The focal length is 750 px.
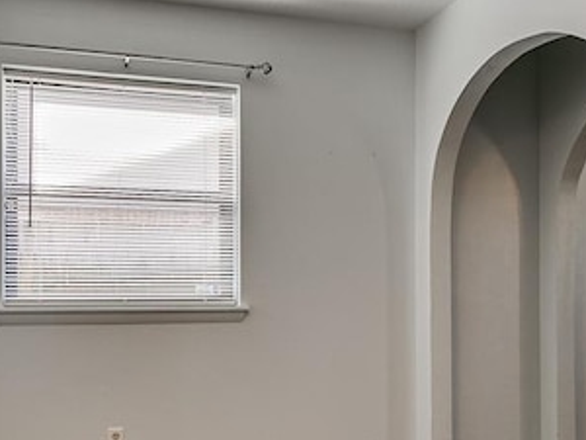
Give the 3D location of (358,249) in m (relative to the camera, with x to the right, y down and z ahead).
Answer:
(0.33, 0.15, 3.81)

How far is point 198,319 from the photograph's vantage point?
351cm

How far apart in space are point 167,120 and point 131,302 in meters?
0.87

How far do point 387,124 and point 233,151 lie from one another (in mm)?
825

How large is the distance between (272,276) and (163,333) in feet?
1.95

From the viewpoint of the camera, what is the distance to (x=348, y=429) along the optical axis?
3716 millimetres

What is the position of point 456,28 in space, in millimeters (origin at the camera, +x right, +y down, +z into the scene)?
(756, -885, 3610)

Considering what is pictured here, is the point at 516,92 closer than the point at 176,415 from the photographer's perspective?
No

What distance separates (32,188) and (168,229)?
0.64 metres

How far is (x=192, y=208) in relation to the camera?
356 centimetres

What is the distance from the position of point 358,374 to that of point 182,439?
94 cm

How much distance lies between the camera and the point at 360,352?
3.78 meters

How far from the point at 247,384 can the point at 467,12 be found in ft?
6.55

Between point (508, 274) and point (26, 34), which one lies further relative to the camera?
point (508, 274)

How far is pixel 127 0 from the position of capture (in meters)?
3.53

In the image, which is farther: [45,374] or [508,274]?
[508,274]

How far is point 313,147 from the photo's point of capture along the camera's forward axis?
377cm

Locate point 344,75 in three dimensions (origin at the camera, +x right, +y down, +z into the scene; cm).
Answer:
(26, -72, 386)

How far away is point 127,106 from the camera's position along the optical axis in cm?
351

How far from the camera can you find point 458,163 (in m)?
4.00

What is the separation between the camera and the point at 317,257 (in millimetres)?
3734
